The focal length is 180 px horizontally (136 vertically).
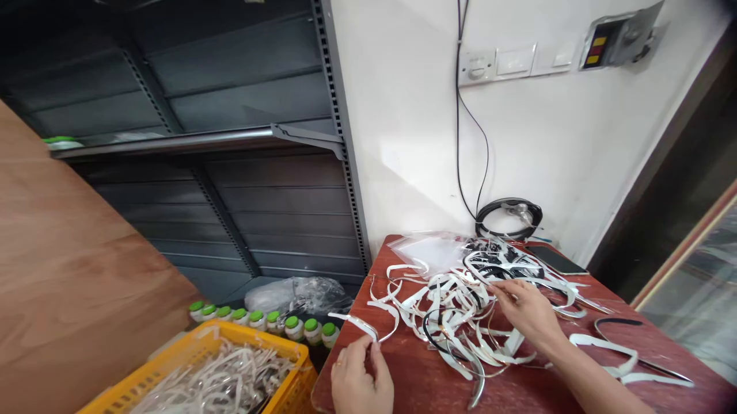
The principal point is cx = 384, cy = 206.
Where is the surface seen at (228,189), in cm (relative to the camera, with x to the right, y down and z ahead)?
(-72.2, -10.6, 84.4)

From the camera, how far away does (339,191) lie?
29.39 inches

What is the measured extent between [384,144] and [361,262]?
2.263ft

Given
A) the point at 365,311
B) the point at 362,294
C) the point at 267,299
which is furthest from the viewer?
the point at 267,299

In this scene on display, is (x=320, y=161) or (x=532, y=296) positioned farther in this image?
(x=320, y=161)

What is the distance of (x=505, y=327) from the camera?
1.159ft

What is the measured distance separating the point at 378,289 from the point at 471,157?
23.39 inches

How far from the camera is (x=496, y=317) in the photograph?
1.187ft

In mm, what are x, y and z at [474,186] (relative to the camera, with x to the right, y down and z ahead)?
(310, -94, 630)

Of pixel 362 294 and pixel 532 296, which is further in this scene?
pixel 362 294

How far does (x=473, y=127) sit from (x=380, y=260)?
615 millimetres

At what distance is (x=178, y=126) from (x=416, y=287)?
3.697 ft

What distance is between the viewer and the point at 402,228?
2.557ft

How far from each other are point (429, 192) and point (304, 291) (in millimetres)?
853

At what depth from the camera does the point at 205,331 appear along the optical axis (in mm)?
650

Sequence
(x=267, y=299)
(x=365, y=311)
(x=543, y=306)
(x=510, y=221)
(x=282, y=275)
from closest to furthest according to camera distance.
1. (x=543, y=306)
2. (x=365, y=311)
3. (x=510, y=221)
4. (x=267, y=299)
5. (x=282, y=275)

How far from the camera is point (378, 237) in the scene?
2.722 feet

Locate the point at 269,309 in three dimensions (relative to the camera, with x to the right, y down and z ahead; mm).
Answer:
(-517, 608, 816)

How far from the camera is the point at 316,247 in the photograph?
937 mm

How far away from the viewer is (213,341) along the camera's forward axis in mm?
663

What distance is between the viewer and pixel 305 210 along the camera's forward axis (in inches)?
33.06

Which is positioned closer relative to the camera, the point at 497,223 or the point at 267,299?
the point at 497,223

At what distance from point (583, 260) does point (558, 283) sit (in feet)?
0.84
